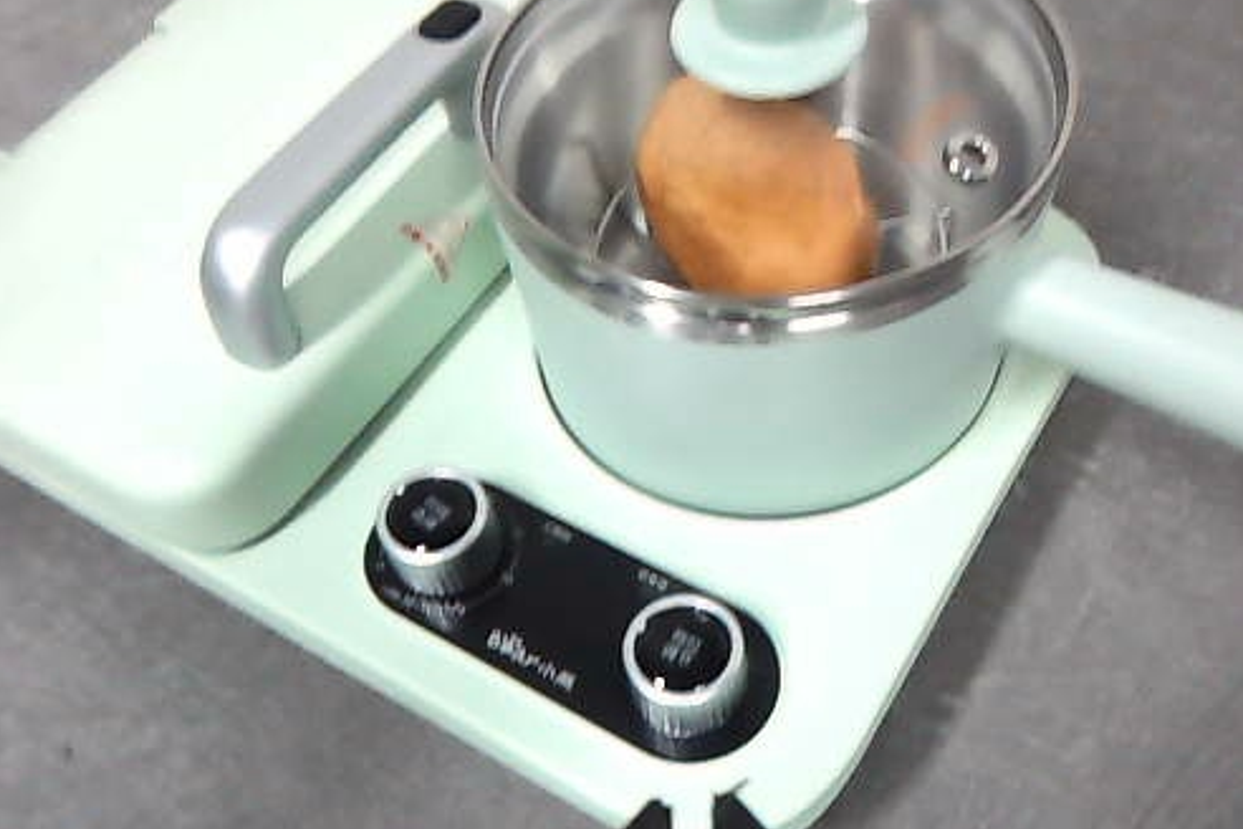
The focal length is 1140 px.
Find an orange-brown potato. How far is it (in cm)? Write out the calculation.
Location: (759, 211)
Edge pixels: (640, 187), (862, 187)
Apparent span = 862 - 640 = 222 px
Actual span ~ 6.1 cm
Distance = focal length * actual span / apparent span = 1140 * 6.1 / 222 = 31.3 cm
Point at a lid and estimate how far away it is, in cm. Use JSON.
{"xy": [938, 59], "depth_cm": 33.5}
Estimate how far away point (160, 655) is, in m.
0.398
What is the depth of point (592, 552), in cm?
34.2
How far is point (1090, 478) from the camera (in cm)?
41.2
